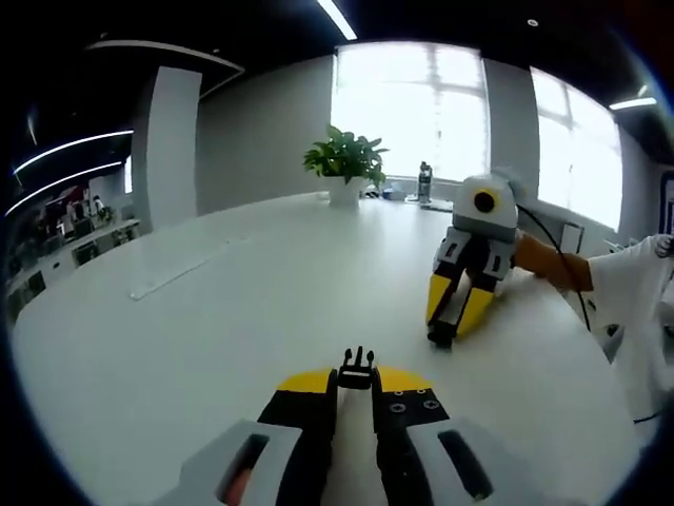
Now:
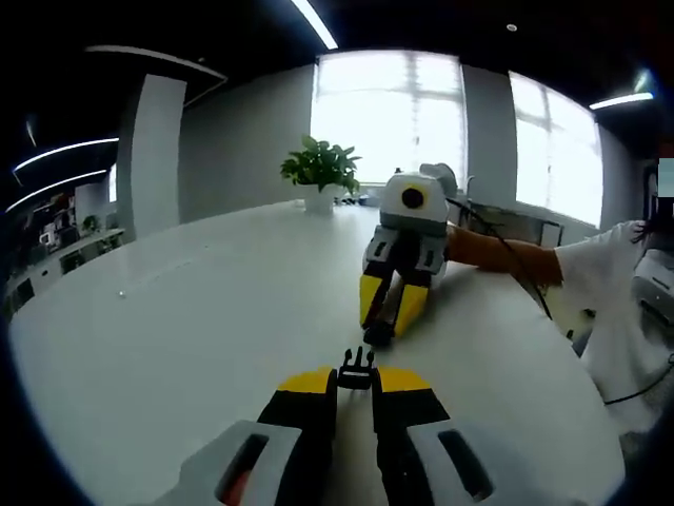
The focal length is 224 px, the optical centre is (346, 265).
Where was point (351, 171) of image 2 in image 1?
[378, 163]
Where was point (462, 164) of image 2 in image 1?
[485, 160]
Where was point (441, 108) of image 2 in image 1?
[463, 101]
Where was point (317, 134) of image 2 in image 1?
[338, 125]
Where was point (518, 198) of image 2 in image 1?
[540, 197]
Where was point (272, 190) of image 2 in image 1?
[293, 181]
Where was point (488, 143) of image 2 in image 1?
[510, 139]
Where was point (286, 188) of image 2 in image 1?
[309, 179]
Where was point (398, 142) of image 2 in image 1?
[421, 136]
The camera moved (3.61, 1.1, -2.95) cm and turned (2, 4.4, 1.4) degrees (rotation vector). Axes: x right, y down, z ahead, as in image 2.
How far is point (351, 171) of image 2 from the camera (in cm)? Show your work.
In image 1: (378, 163)
Lens distortion: too large to triangulate
Depth ≈ 96.2 cm
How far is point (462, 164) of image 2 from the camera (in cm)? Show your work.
In image 1: (485, 160)
Lens distortion: too large to triangulate
Depth ≈ 207.4 cm
